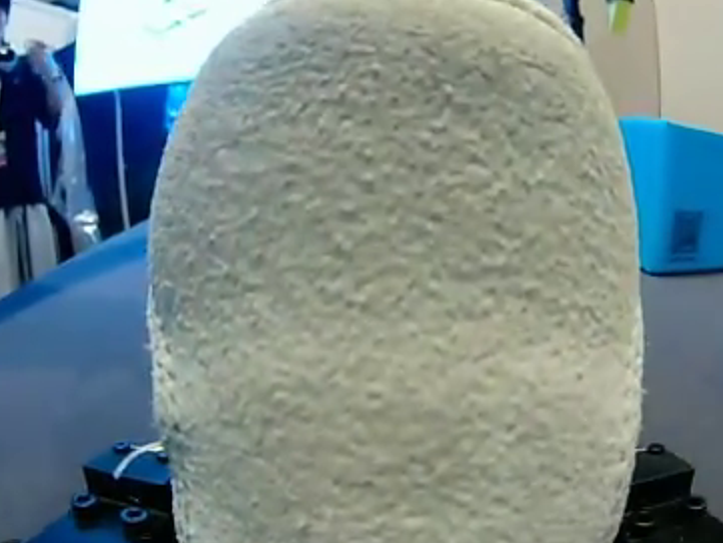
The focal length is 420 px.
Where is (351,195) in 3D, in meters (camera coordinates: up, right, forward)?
(0.009, -0.001, 0.049)

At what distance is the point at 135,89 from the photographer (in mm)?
1494

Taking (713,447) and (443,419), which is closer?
(443,419)

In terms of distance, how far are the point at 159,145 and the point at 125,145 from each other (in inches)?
7.39

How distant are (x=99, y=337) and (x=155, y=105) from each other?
6.761ft

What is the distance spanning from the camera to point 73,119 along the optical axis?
6.456 ft

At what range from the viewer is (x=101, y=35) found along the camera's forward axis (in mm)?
1331

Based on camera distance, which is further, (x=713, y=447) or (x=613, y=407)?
(x=713, y=447)

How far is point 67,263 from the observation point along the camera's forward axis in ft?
1.421

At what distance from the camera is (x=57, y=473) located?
4.91 inches

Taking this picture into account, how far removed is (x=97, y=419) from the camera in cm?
16.2

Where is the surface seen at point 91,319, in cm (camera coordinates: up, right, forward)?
(-3.6, -20.9, 27.6)

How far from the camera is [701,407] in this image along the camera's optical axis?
14.3 centimetres

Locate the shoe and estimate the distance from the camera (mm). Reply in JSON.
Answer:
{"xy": [393, 323], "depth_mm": 47}

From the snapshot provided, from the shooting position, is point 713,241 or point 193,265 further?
point 713,241

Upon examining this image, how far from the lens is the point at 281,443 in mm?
46

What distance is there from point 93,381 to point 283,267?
210 millimetres

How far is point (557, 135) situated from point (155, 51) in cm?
192.6
